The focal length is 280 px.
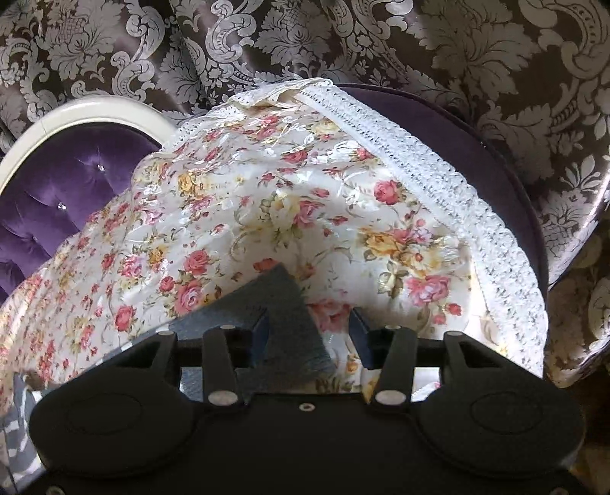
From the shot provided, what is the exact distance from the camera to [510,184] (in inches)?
8.26

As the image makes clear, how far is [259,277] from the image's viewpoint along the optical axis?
189 millimetres

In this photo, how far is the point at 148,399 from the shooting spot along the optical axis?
0.162 feet

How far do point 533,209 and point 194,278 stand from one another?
294mm

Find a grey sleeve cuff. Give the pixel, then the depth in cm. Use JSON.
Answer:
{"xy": [282, 316], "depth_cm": 16.9}

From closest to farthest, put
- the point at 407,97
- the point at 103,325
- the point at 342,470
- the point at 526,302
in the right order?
1. the point at 342,470
2. the point at 526,302
3. the point at 103,325
4. the point at 407,97

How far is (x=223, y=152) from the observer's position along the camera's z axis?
0.30 metres

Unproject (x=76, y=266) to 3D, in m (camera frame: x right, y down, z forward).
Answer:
(-0.315, 0.025, 0.292)

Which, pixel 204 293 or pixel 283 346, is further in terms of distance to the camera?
pixel 204 293

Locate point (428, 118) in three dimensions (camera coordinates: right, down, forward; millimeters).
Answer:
(139, -149, 283)

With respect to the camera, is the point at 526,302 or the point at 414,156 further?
the point at 414,156

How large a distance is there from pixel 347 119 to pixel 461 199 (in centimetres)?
14.6

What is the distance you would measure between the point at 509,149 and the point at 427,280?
7.27 inches

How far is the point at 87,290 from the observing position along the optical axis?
0.25 m

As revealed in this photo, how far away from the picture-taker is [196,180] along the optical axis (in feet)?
0.92

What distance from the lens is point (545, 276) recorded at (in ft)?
0.51

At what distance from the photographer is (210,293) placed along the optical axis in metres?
0.20

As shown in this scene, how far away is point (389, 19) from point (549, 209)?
26.3 centimetres
